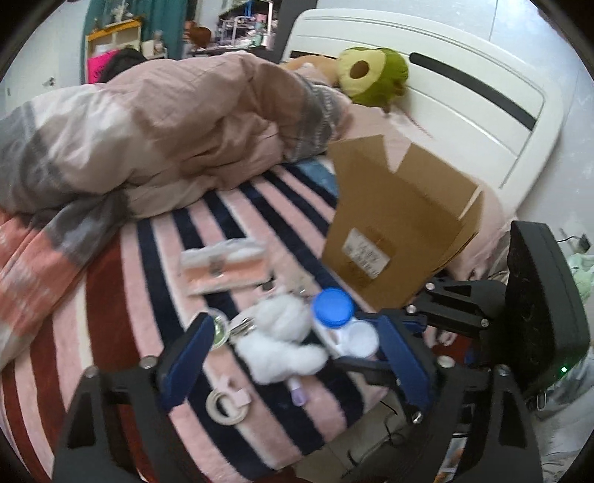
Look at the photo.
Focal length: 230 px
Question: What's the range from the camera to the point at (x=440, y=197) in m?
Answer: 0.302 m

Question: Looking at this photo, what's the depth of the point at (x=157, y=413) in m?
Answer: 0.045 m

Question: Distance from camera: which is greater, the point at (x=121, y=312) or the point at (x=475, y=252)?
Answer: the point at (x=475, y=252)

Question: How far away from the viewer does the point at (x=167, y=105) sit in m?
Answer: 0.249 m

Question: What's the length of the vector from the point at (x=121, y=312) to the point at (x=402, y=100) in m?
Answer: 1.020 m

